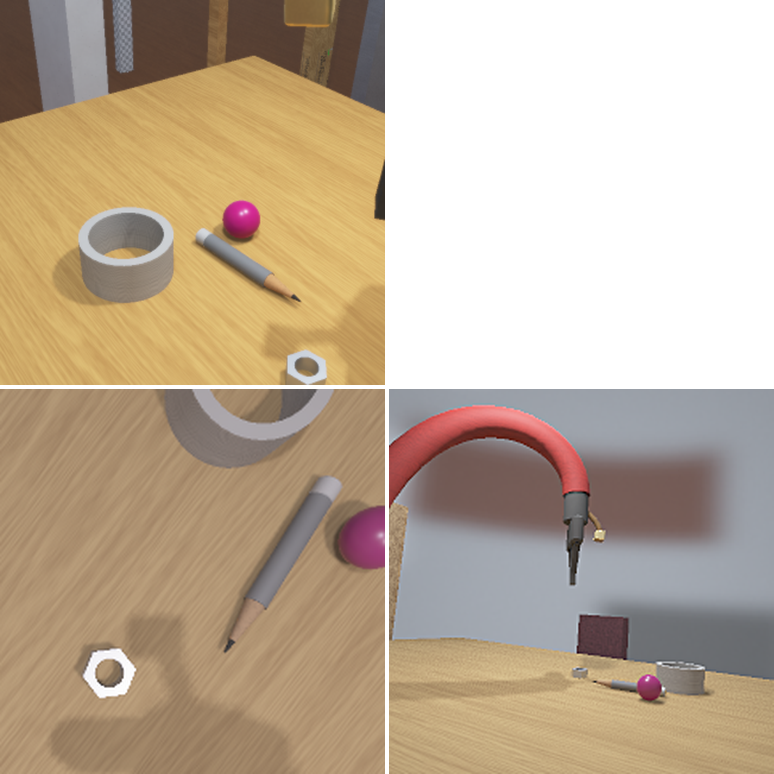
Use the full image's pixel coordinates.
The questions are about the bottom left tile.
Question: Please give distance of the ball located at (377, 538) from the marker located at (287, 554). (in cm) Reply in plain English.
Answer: They're about 5.3 cm apart.

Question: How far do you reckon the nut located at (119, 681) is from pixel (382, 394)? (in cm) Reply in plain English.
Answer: 28.3 cm

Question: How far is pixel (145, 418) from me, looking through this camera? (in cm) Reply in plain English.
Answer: It's 33.8 cm away.

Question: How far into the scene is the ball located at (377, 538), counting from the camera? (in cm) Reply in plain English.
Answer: I'd estimate 34.0 cm.

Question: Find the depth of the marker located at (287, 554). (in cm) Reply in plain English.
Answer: 34.4 cm or so.

